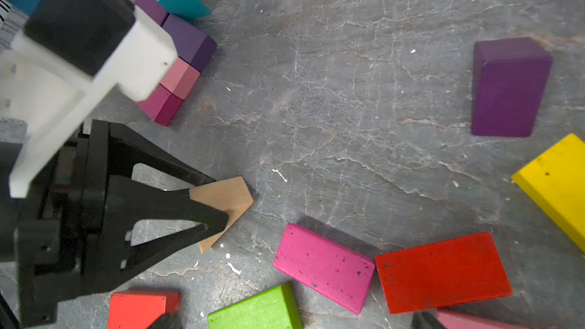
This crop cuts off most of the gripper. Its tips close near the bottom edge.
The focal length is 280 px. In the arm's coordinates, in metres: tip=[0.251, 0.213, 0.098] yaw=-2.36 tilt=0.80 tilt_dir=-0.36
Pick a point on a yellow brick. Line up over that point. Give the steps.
Yellow brick: at (556, 175)
Going straight down, the gripper lands at: (348, 292)
Error right in the image ≈ 0.105 m
Error up in the image ≈ 0.056 m
Image right, in the arm's axes = (cos(yaw), sin(yaw)) = (cos(-2.36), sin(-2.36)) = (-0.710, -0.704)
Image up, in the arm's axes = (-sin(yaw), cos(yaw)) = (0.704, -0.710)
Move = error right × image right + error up × image up = 0.105 × (-0.710, -0.704) + 0.056 × (0.704, -0.710) = (-0.035, -0.114) m
Target = tip + move = (0.251, 0.213) + (-0.035, -0.114) = (0.216, 0.099) m
Distance to move = √((-0.035)² + (-0.114)²) = 0.119 m
Lined up before the move (within 0.02 m)? 0.119 ≥ 0.02, so no
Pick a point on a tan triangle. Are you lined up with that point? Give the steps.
Tan triangle: at (225, 194)
Going straight down, the gripper lands at: (348, 292)
Error right in the image ≈ -0.088 m
Error up in the image ≈ 0.058 m
Image right, in the arm's axes = (cos(yaw), sin(yaw)) = (cos(-2.36), sin(-2.36)) = (-0.710, -0.704)
Image up, in the arm's axes = (-sin(yaw), cos(yaw)) = (0.704, -0.710)
Move = error right × image right + error up × image up = -0.088 × (-0.710, -0.704) + 0.058 × (0.704, -0.710) = (0.103, 0.021) m
Target = tip + move = (0.251, 0.213) + (0.103, 0.021) = (0.354, 0.234) m
Distance to move = √(0.103² + 0.021²) = 0.105 m
Lined up (within 0.02 m)? 0.105 ≥ 0.02, so no
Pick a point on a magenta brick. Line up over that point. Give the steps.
Magenta brick: at (325, 265)
Going straight down, the gripper lands at: (348, 292)
Error right in the image ≈ -0.014 m
Error up in the image ≈ 0.013 m
Image right, in the arm's axes = (cos(yaw), sin(yaw)) = (cos(-2.36), sin(-2.36)) = (-0.710, -0.704)
Image up, in the arm's axes = (-sin(yaw), cos(yaw)) = (0.704, -0.710)
Move = error right × image right + error up × image up = -0.014 × (-0.710, -0.704) + 0.013 × (0.704, -0.710) = (0.019, 0.001) m
Target = tip + move = (0.251, 0.213) + (0.019, 0.001) = (0.270, 0.214) m
Distance to move = √(0.019² + 0.001²) = 0.019 m
Lined up before the move (within 0.02 m)? 0.019 < 0.02, so yes
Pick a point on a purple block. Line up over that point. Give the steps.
Purple block: at (511, 62)
Going straight down, the gripper lands at: (348, 292)
Error right in the image ≈ 0.091 m
Error up in the image ≈ 0.109 m
Image right, in the arm's axes = (cos(yaw), sin(yaw)) = (cos(-2.36), sin(-2.36)) = (-0.710, -0.704)
Image up, in the arm's axes = (-sin(yaw), cos(yaw)) = (0.704, -0.710)
Move = error right × image right + error up × image up = 0.091 × (-0.710, -0.704) + 0.109 × (0.704, -0.710) = (0.012, -0.141) m
Target = tip + move = (0.251, 0.213) + (0.012, -0.141) = (0.263, 0.072) m
Distance to move = √(0.012² + (-0.141)²) = 0.142 m
Lined up before the move (within 0.02 m)? 0.142 ≥ 0.02, so no
